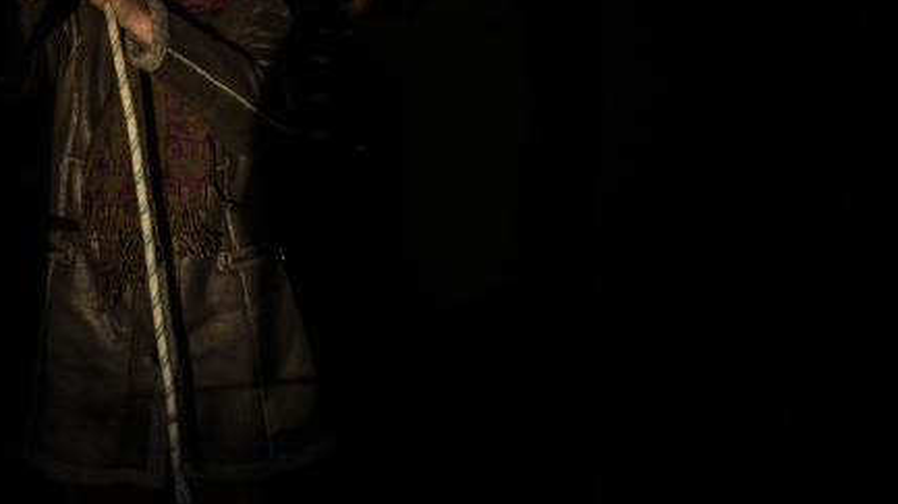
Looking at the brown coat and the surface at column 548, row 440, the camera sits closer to the brown coat.
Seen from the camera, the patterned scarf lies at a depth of 4.56m.
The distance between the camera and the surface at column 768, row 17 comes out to 2.98m.
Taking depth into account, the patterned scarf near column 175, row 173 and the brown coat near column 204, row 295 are 0.24m apart.
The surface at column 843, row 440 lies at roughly 3.02m from the camera.
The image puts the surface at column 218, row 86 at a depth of 4.46m.
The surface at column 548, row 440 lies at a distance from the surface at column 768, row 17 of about 3.06m.
